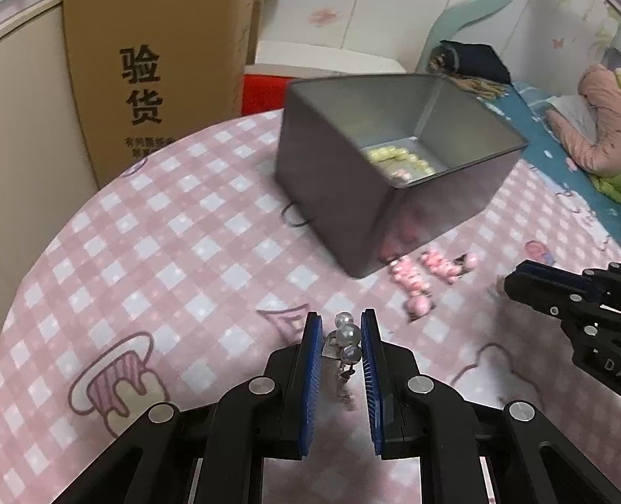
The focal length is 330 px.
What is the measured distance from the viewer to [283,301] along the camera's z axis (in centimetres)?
16.1

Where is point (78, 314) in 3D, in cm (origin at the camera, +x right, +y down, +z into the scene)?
(-11.9, 3.2, 13.4)

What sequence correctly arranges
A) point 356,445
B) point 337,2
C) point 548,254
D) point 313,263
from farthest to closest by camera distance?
1. point 337,2
2. point 548,254
3. point 313,263
4. point 356,445

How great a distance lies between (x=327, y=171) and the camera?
15.6 cm

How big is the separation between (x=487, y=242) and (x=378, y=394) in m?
0.179

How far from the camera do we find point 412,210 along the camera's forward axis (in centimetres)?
14.3

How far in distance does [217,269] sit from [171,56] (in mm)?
686

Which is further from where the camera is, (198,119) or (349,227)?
(198,119)

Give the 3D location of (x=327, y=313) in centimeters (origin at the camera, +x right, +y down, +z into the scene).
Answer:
(0.8, 3.1, 16.0)

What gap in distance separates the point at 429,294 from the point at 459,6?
1.530m

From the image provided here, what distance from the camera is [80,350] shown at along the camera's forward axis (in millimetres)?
124

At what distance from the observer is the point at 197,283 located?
15.8cm

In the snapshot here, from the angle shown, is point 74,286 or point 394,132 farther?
point 394,132

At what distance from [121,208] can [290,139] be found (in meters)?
0.112

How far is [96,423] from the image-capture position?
107mm

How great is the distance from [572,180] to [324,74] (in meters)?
1.033

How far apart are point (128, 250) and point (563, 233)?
34.7cm

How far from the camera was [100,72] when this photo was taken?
588 millimetres

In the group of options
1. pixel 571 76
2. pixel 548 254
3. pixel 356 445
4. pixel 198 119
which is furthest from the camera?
pixel 571 76

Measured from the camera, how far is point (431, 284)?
0.593 ft

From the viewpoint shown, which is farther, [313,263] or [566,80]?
[566,80]

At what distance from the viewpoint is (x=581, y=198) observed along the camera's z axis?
2.840ft

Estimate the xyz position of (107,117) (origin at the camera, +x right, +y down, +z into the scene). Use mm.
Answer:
(-554, -353, 698)
